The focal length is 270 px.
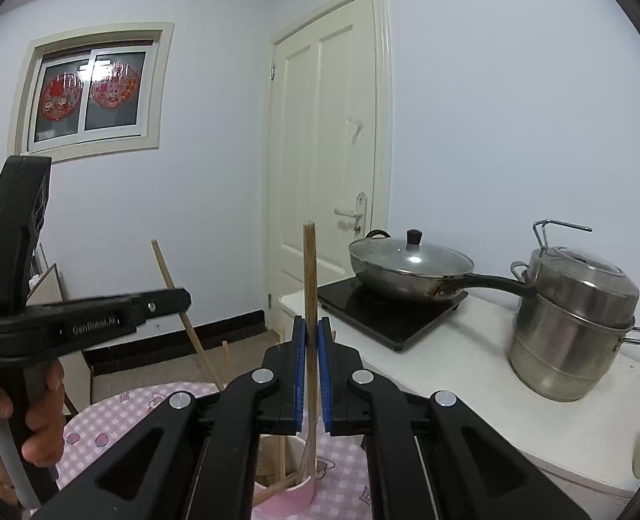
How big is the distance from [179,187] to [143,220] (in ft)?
0.951

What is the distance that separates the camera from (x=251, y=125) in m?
1.511

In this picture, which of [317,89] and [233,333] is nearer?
[317,89]

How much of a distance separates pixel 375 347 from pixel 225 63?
1753 mm

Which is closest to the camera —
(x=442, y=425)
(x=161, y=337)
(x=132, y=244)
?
(x=442, y=425)

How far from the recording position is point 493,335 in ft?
1.724

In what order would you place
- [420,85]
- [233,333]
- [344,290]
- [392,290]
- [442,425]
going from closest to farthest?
1. [442,425]
2. [392,290]
3. [344,290]
4. [420,85]
5. [233,333]

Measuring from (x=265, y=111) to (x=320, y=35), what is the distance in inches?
24.99

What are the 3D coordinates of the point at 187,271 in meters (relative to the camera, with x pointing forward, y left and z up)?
(1.520, 0.824, -0.071)

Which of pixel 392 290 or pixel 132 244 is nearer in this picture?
pixel 392 290

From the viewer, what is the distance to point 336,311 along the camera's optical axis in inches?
23.17

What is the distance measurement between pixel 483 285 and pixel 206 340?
5.705ft

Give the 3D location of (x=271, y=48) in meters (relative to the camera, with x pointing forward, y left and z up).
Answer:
(1.331, 0.302, 1.391)

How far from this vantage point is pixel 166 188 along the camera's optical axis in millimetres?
1310

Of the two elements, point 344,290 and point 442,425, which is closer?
point 442,425

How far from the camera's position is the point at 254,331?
1.849 meters

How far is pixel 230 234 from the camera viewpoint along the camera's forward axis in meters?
1.638

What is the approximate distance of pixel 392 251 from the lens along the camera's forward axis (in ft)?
2.218

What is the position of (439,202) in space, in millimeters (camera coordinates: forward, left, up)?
(794, -392, 185)

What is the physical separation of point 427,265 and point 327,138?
2.698 ft

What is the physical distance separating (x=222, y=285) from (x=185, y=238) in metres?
0.410

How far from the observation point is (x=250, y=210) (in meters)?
1.679

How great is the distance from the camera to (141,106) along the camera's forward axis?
1118 mm
